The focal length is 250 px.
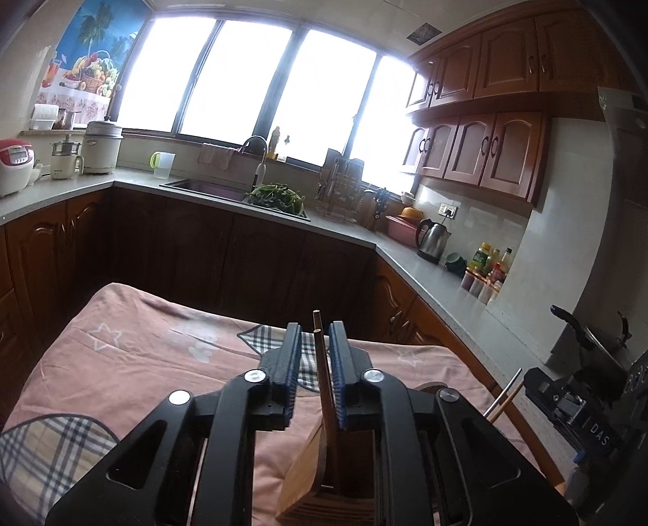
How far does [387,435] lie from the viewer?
0.053 meters

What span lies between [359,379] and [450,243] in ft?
5.208

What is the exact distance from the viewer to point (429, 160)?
4.381 feet

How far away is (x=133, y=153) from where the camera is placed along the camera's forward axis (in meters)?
1.353

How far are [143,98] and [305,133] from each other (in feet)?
4.667

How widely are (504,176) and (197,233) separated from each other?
1431 mm

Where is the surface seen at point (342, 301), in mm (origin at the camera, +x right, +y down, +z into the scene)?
(165, 198, 1361)

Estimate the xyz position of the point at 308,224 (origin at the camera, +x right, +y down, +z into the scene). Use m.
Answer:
(-0.015, -0.193, 1.175)

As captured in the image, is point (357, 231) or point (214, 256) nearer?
point (214, 256)

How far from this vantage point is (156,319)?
0.356 metres

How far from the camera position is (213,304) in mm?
1283

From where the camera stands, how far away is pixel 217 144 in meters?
1.591

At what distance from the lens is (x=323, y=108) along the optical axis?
5.353 ft

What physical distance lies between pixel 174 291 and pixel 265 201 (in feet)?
2.320

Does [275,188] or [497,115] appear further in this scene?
[275,188]

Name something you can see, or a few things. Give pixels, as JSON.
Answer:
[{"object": "tropical fruit poster", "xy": [93, 53]}]

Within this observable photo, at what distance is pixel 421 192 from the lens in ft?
6.073

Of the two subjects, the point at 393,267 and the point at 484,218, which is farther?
the point at 484,218
